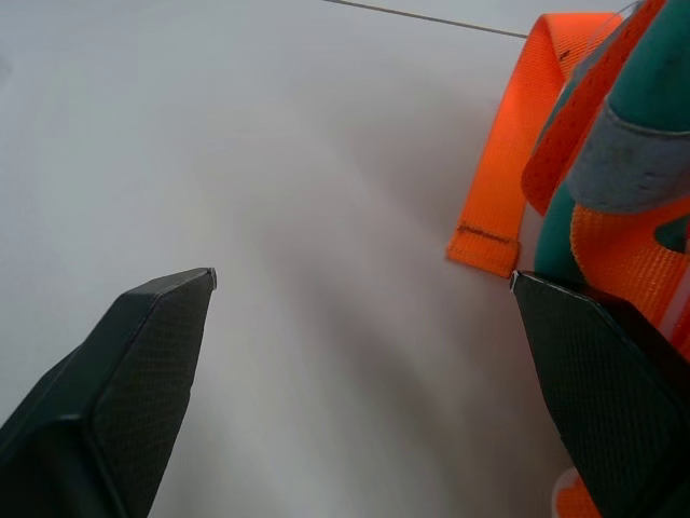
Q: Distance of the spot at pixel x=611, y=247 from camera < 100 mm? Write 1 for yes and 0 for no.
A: 1
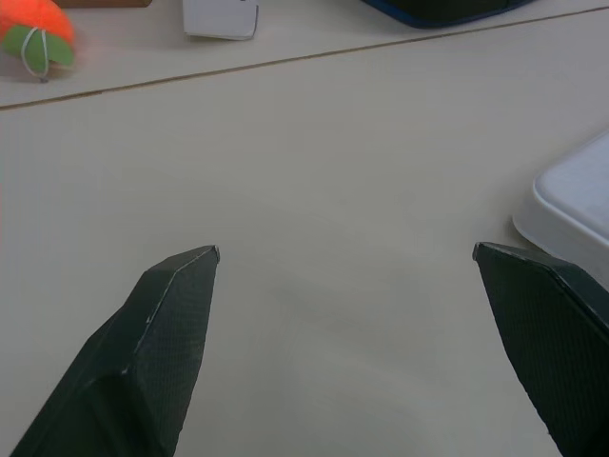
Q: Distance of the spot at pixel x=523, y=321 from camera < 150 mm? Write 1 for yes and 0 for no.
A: 1
